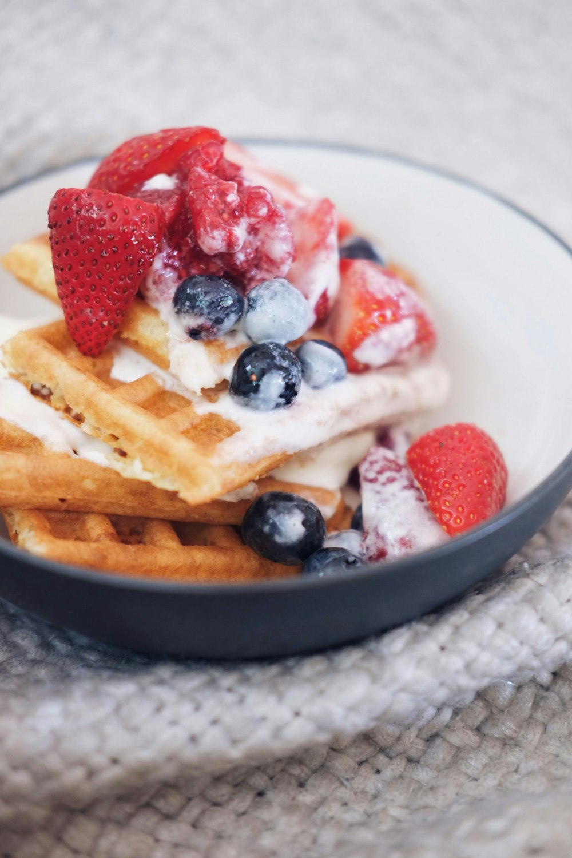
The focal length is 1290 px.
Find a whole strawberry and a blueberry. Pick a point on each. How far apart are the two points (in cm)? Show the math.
Whole strawberry: pixel (99, 258), depth ~ 26.8 cm
Blueberry: pixel (283, 528), depth ~ 26.3 cm
Difference in the image plane ~ 6.7 cm
Depth difference = 26.8 - 26.3 = 0.5 cm
Straight-line distance = sqrt(difference in the image plane**2 + depth difference**2) = sqrt(6.7**2 + 0.5**2) = 6.7 cm
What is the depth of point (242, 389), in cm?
26.6
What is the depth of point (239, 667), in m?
0.262
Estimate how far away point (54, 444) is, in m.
0.264
